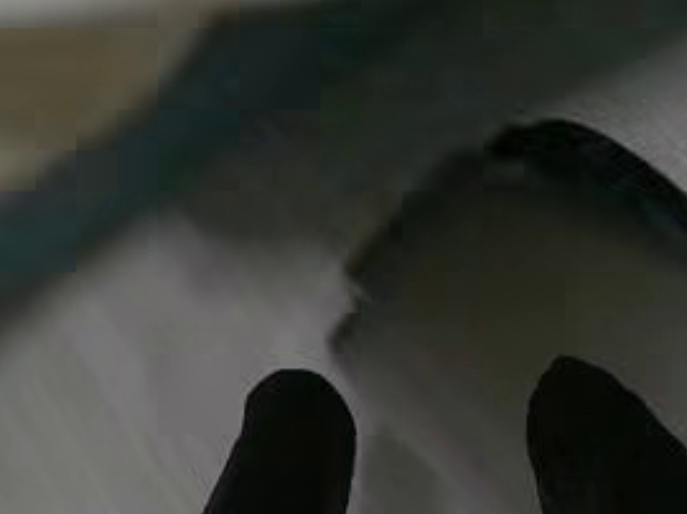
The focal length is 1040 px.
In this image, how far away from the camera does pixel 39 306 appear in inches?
19.68

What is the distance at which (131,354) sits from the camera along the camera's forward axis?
49.4cm

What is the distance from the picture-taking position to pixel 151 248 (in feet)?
1.63

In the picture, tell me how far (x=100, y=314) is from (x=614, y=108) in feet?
0.86

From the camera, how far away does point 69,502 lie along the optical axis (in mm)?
482

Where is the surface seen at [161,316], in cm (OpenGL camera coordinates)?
(-8.7, -2.9, -49.4)

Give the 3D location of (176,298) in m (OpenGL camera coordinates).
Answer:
(-0.080, -0.020, -0.494)

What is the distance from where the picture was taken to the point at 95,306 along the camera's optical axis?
49.6 centimetres

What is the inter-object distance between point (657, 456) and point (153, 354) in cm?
42.7

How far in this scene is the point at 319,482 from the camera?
84mm

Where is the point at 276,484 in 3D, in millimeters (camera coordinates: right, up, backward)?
(-5, -18, -81)

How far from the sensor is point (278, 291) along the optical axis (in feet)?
1.61

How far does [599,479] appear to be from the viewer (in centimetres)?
8.3

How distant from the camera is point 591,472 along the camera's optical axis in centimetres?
8.5
